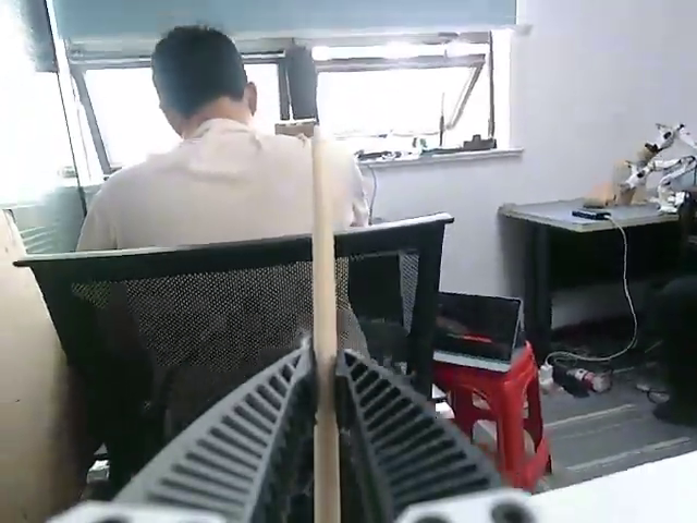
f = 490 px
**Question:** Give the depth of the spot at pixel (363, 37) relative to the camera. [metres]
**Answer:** Approx. 2.413 m.

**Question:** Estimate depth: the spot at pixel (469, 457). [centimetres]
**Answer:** Approx. 8.7 cm.

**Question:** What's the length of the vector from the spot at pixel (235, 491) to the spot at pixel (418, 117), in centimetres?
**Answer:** Approx. 270.2 cm.

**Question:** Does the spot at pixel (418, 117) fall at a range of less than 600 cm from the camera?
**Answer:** Yes.

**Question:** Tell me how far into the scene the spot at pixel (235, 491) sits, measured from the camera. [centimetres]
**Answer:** Approx. 8.2 cm.

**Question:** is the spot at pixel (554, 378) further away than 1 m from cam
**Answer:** Yes.

